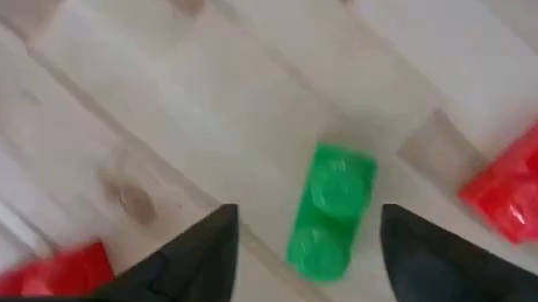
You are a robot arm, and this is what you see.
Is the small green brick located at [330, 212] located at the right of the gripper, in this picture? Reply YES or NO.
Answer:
YES
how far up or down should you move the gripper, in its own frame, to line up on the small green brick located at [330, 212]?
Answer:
Move 26 millimeters down.
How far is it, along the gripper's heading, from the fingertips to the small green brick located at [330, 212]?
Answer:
About 54 millimeters along the axis.
